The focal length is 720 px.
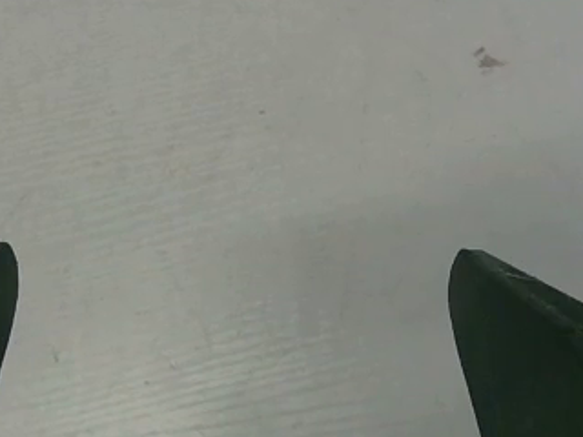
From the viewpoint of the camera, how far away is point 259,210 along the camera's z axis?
268 mm

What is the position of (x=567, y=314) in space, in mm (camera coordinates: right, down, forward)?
(40, 14, 107)

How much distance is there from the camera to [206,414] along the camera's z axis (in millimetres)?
246

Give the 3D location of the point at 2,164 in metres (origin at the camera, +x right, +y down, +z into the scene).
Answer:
(-0.121, -0.022, 0.292)

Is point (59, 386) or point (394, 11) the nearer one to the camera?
point (59, 386)

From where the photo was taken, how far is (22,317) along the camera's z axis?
26.7 centimetres

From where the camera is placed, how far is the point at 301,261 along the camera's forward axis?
0.259 metres

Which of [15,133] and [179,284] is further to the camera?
[15,133]

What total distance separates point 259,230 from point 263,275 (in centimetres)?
1.7

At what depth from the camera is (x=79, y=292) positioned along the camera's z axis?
0.268m

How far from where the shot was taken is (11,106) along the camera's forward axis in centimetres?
30.2

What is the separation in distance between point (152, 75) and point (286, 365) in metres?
0.133

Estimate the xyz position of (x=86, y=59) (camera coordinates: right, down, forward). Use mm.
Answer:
(-90, -69, 304)

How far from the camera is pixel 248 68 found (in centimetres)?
29.0

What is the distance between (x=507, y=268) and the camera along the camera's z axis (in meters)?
0.133

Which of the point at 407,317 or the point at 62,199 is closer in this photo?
the point at 407,317

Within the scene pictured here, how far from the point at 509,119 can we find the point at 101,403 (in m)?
0.179

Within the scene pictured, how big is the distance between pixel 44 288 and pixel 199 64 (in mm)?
109

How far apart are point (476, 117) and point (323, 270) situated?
0.265ft

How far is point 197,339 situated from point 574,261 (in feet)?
0.429

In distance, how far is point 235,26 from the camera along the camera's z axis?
298mm
